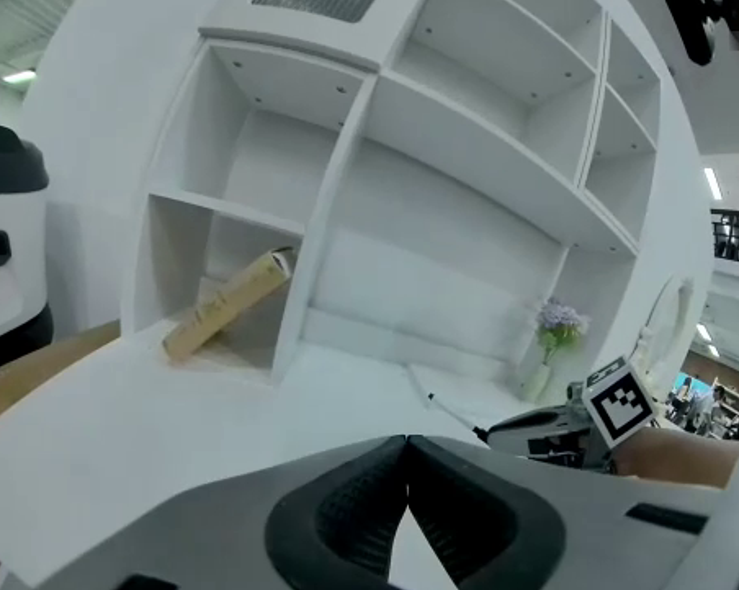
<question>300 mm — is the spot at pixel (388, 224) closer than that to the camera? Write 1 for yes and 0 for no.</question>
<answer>0</answer>
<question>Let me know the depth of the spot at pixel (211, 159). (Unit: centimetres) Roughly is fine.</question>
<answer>45 cm</answer>
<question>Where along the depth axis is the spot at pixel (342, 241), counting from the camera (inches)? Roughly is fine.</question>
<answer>24 in</answer>
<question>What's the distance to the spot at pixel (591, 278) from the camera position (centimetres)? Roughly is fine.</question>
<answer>55 cm</answer>
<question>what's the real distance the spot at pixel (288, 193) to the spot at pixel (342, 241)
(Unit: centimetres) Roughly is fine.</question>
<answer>17 cm</answer>
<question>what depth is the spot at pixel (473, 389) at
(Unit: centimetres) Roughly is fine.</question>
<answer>60 cm</answer>
